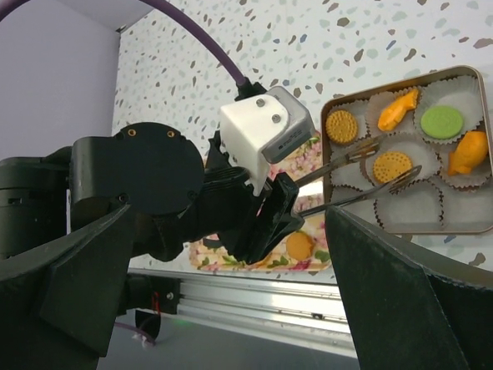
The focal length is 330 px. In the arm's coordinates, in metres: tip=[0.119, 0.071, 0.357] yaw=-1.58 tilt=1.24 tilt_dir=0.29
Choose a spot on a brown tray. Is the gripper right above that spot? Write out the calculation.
Brown tray: pixel (464, 224)
Spot straight below the gripper: (416, 242)
Gap right in the picture ≈ 0.054 m
Gap up in the picture ≈ 0.017 m
Picture right, in the arm's axes = (cos(yaw), sin(yaw)) = (cos(-1.58), sin(-1.58)) = (-0.009, -1.000)
Picture up, in the arm's axes = (-sin(yaw), cos(yaw)) = (1.000, -0.009)
Move = gap right × picture right + gap up × picture up = 0.054 × (-0.009, -1.000) + 0.017 × (1.000, -0.009) = (0.017, -0.054) m
Target = tip + move = (0.119, 0.071) + (0.017, -0.054) = (0.136, 0.017) m
Distance to move = √(0.017² + (-0.054)²) = 0.057 m
Lined up (within 0.02 m)? 0.057 ≥ 0.02, so no
